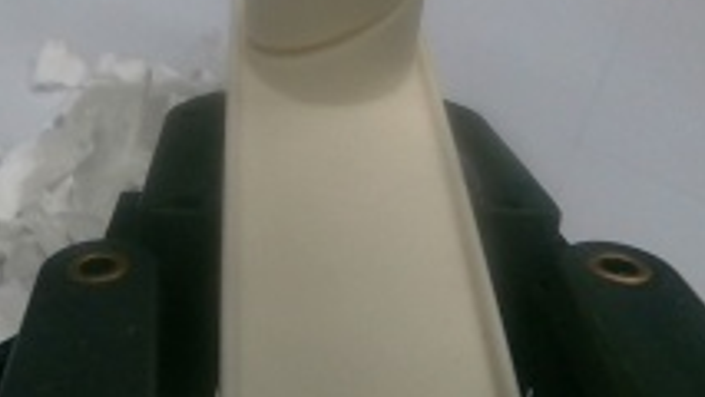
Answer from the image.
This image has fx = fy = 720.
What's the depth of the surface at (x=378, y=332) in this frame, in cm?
It's 7.3 cm away.

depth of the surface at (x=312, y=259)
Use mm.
The camera is 78 mm from the surface at (x=312, y=259).

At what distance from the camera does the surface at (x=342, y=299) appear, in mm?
It's 75 mm away.

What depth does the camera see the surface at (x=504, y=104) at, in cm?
Approximately 25.3 cm.

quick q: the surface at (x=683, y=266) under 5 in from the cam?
No

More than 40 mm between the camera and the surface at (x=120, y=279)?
Yes

